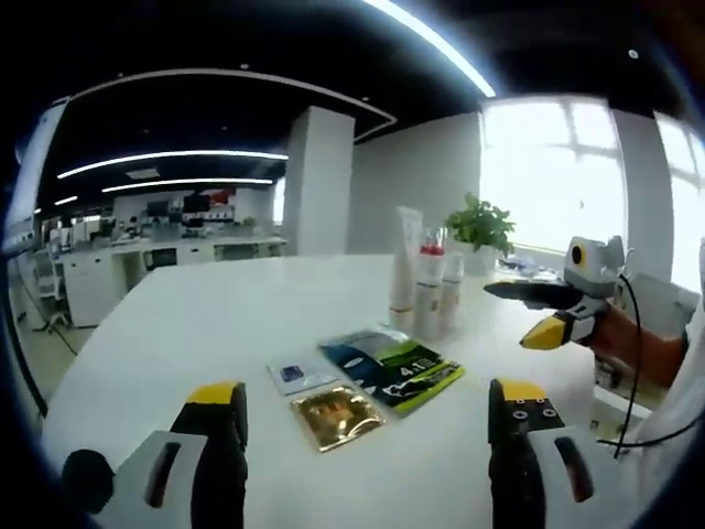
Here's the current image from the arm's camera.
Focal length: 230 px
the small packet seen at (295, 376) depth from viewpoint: 21.5 cm
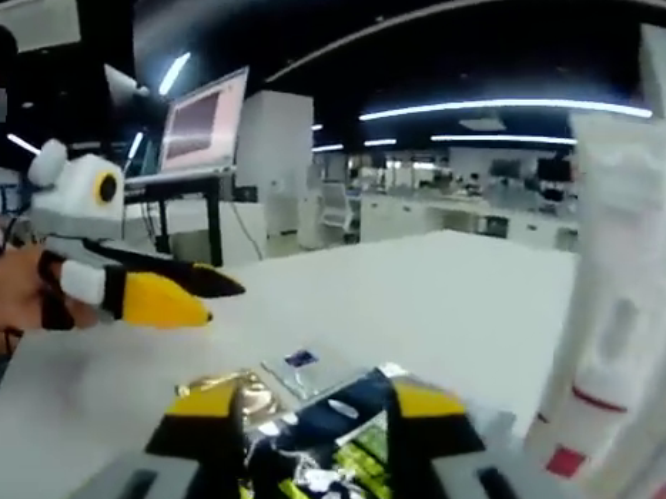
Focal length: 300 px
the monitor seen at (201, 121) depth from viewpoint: 65.1 cm
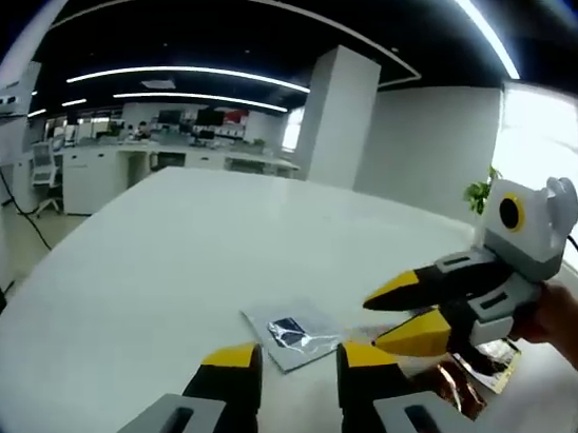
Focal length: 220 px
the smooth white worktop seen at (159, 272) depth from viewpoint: 15.9 cm
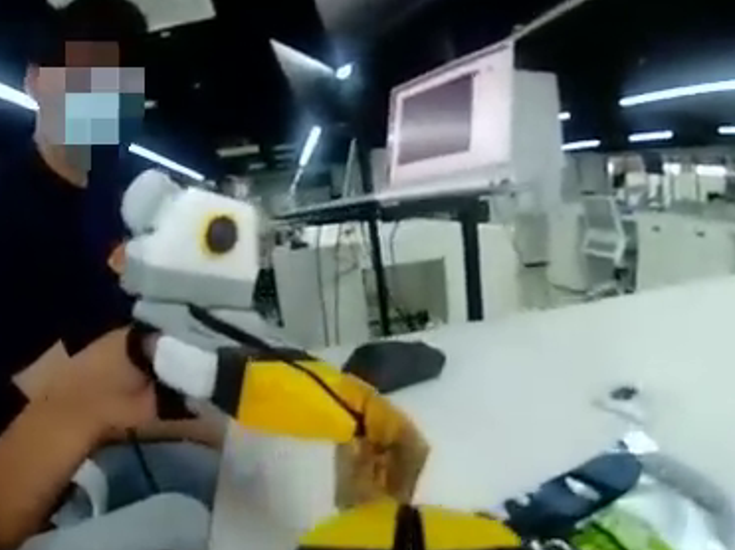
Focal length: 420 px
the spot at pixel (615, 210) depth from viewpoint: 279.7 cm
